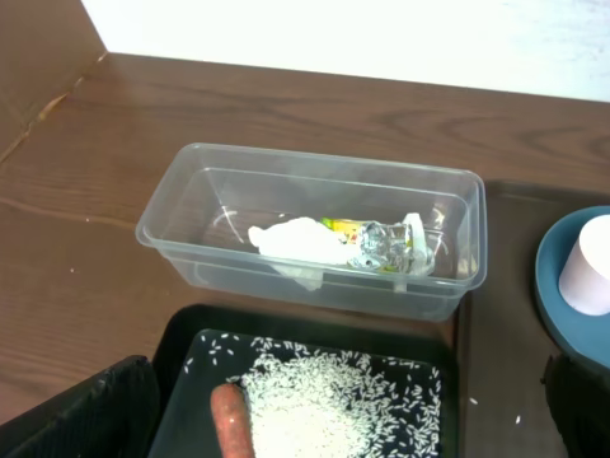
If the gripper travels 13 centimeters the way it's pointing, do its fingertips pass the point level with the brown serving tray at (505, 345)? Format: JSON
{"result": false}

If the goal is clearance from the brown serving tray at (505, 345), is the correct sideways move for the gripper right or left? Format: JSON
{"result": "left"}

